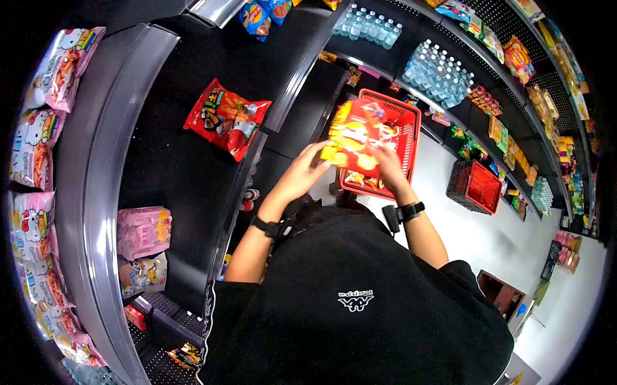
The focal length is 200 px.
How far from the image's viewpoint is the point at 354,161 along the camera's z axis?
0.456 metres

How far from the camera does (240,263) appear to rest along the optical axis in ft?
1.225

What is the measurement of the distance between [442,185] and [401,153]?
101.1 centimetres

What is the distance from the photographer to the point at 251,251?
1.249 ft

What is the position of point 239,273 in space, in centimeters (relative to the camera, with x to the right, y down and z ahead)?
(-15.1, 15.3, 36.9)

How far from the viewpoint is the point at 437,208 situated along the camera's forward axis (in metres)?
1.643

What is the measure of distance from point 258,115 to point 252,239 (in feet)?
0.973

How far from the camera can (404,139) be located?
2.884 feet

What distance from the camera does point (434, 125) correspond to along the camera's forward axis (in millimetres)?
2452

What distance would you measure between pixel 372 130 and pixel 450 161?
1.514 meters

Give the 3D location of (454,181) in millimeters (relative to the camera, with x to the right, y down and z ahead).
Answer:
(1255, -164, 1405)

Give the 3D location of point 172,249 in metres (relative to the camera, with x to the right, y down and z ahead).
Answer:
(-0.465, 0.163, 0.521)

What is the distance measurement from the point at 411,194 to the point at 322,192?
1.021 m

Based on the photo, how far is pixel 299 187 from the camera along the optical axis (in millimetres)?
405

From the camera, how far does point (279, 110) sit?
50.4 cm

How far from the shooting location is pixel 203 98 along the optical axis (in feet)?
1.446

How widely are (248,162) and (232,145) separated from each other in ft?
0.229

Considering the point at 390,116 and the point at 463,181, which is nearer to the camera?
the point at 390,116

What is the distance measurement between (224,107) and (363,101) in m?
0.343
